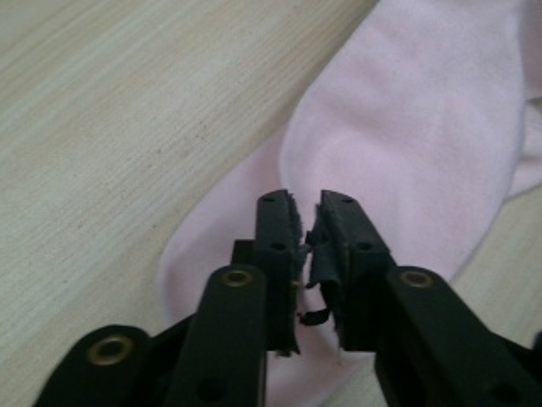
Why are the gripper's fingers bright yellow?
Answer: They're actually black.
What depth would a depth sensor at the camera report for the sock @ (x=424, y=128), in centimeters?
Answer: 12.1 centimetres.
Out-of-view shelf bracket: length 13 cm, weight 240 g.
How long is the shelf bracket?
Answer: 13 cm
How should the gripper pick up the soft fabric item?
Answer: Pinch a raised edge gently and lift slowly.
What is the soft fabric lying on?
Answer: The fabric is lying on a surface with a wood-grain look.
